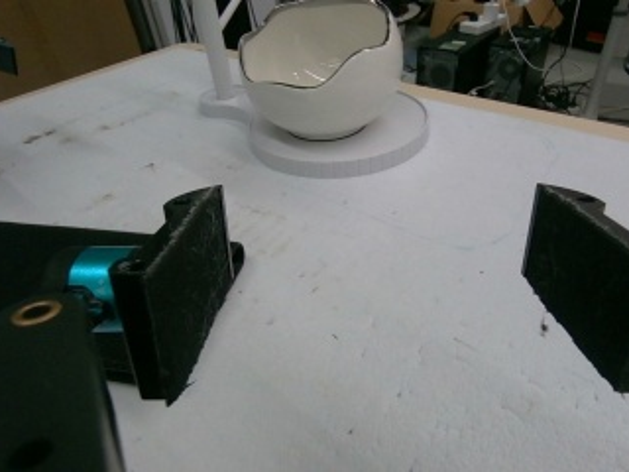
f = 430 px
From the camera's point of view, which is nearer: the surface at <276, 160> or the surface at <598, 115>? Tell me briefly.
The surface at <276, 160>, by the look of it.
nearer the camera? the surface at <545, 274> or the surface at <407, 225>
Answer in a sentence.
The surface at <545, 274> is closer.
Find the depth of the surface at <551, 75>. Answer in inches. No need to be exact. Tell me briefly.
Approximately 81 in.
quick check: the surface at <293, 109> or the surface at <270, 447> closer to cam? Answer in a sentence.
It's the surface at <270, 447>.
